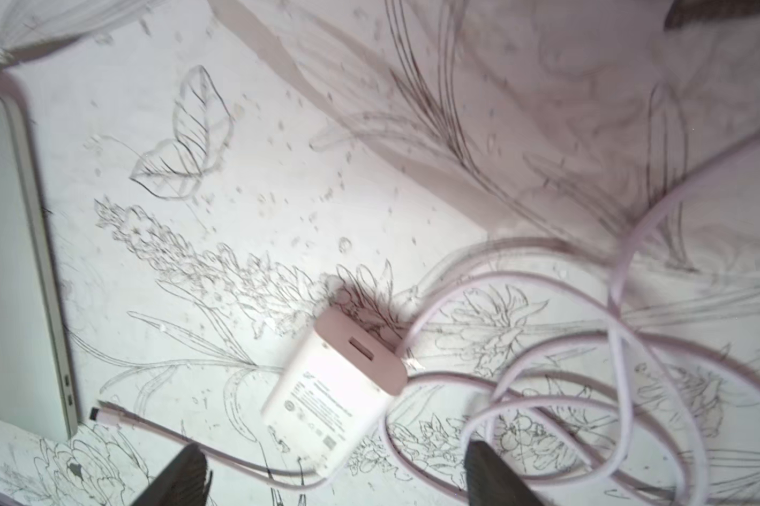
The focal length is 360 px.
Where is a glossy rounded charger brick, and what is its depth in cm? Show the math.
Position in the image: (329, 389)
Opposite edges: (286, 445), (373, 336)
Size in the image = √((373 - 286)² + (445 - 336)²) = 139 px
Physical size ≈ 6.2 cm
Distance = focal length · physical size / size in the image = 360 · 6.2 / 139 = 16.1 cm
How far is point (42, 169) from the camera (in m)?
0.195
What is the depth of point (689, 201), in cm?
12.4
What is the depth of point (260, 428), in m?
0.212
